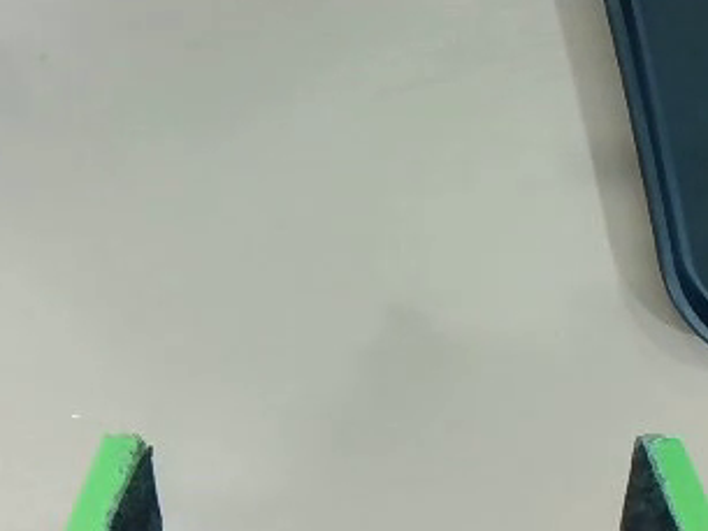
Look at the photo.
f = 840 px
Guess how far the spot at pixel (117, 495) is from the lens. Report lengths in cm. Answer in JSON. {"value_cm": 11.5}
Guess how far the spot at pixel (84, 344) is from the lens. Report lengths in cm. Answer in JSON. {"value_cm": 29.0}
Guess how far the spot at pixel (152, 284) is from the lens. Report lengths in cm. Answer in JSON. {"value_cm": 28.7}
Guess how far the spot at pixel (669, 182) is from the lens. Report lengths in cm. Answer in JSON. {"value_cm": 29.0}
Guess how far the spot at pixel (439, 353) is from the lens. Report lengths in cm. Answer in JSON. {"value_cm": 30.3}
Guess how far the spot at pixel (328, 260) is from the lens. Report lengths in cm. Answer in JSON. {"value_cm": 29.1}
